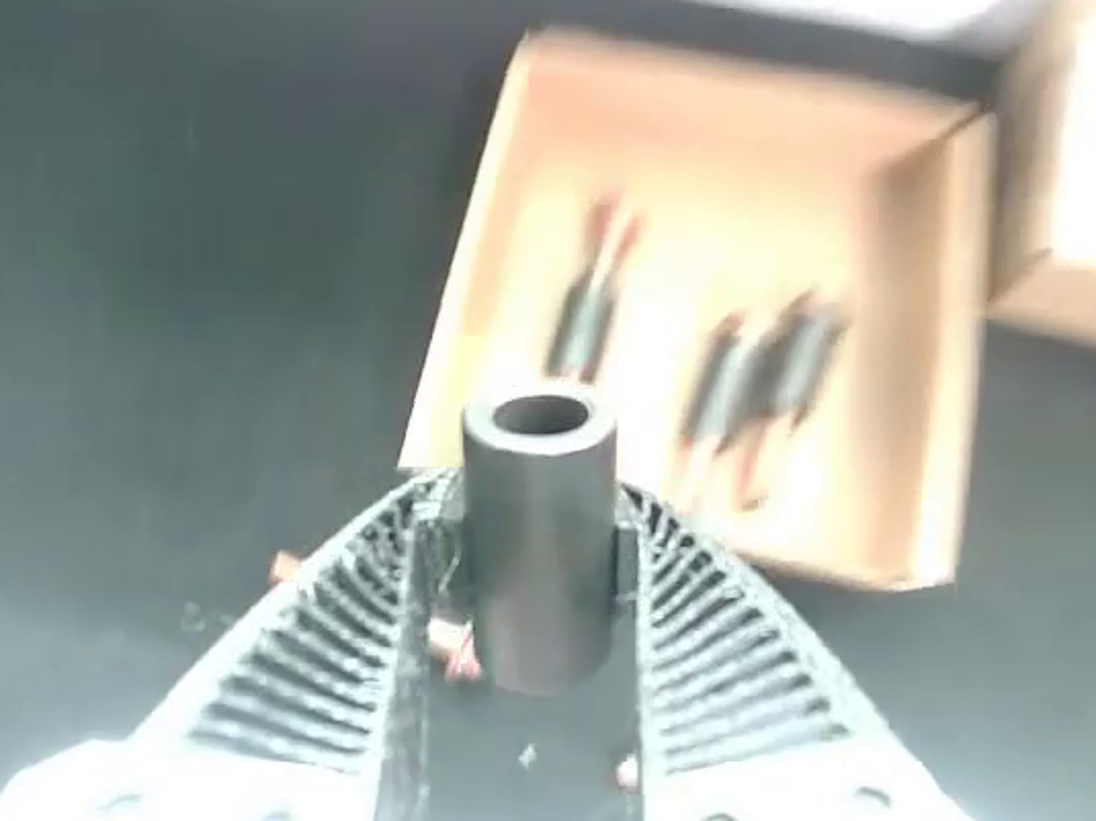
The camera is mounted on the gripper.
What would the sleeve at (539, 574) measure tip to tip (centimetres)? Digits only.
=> 4.2
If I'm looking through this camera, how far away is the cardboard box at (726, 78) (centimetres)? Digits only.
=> 30.9
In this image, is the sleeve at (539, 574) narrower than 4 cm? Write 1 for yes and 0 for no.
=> 1
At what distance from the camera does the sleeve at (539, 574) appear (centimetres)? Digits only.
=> 11.7
